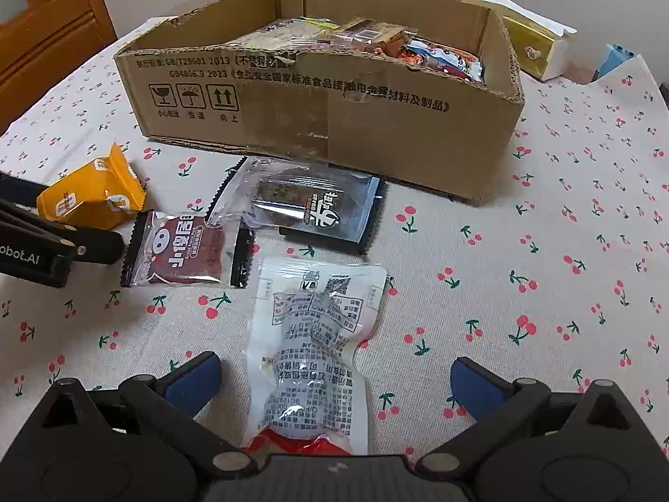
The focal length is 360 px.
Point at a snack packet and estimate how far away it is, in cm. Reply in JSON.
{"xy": [315, 309], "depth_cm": 15.2}
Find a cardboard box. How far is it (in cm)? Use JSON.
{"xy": [363, 111], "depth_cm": 17.0}
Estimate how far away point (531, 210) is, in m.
0.203
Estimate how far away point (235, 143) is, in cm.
21.5
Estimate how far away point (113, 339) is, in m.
0.154
